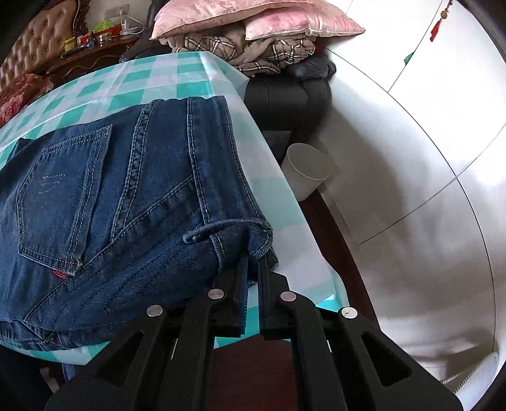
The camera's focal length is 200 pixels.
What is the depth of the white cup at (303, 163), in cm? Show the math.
Real size ≈ 23.6 cm
Edge pixels: (294, 143), (316, 188)
Size in the image = √((316 - 294)² + (188 - 143)²) = 50 px
Distance = focal length · real size / size in the image = 200 · 23.6 / 50 = 94.4 cm
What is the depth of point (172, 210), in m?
0.125
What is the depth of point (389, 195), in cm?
64.1
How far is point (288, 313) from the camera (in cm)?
6.9
